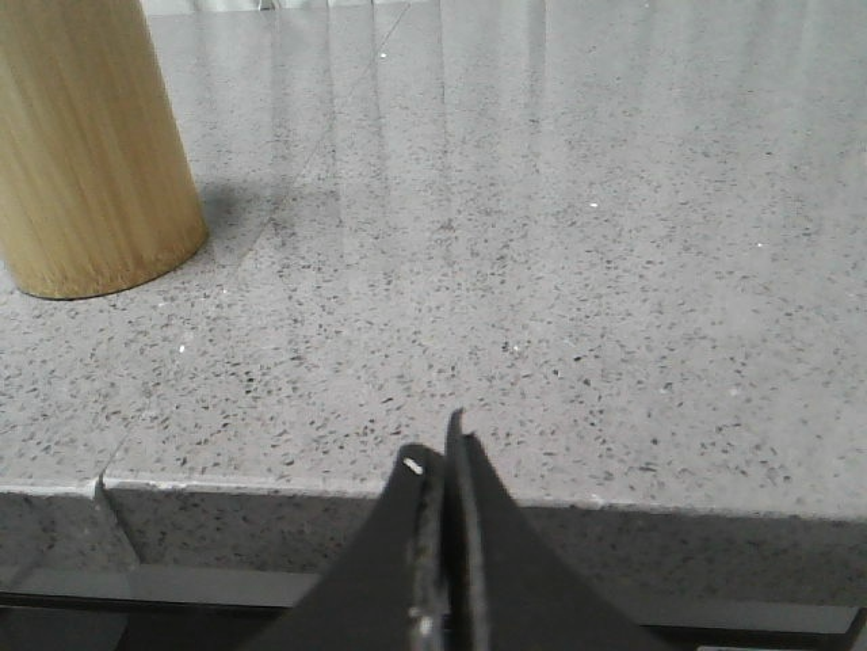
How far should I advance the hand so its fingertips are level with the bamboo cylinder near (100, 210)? about 5.7 in
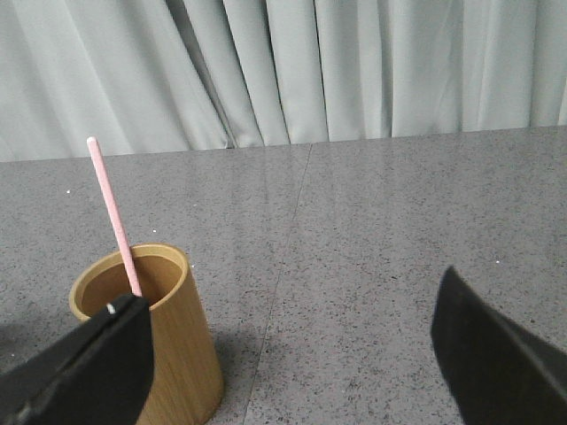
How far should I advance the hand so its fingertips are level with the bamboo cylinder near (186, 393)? about 5.9 in
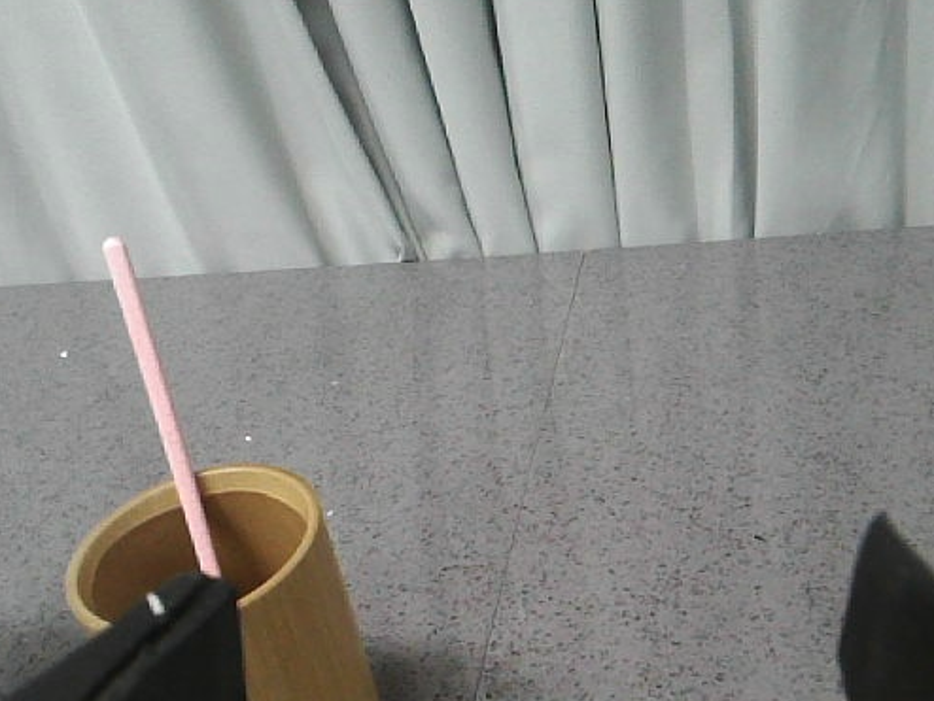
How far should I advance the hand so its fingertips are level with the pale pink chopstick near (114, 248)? about 6.7 in
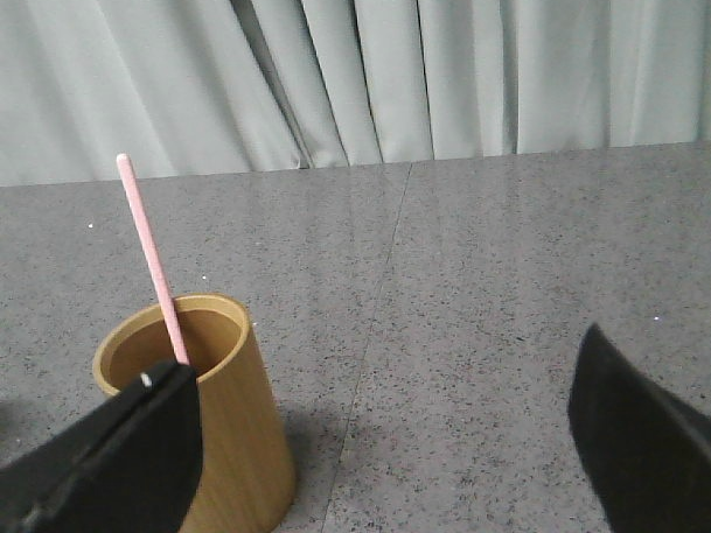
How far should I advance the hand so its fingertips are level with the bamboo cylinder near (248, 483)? about 5.9 in
